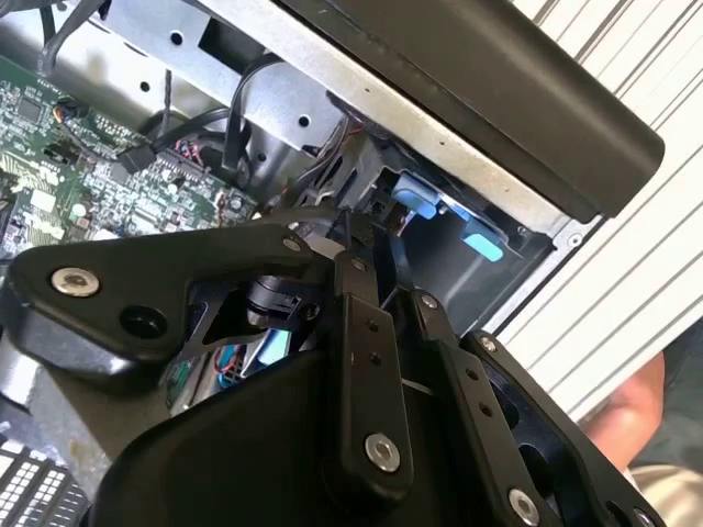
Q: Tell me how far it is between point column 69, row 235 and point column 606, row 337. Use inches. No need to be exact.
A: 17 inches
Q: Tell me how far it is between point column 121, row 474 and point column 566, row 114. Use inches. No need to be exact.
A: 6 inches
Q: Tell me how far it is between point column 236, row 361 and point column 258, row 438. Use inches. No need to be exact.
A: 7 inches
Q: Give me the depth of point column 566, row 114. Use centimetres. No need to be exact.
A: 13 centimetres
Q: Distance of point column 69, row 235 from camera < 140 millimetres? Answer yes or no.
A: No
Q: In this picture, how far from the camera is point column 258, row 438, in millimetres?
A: 65 millimetres
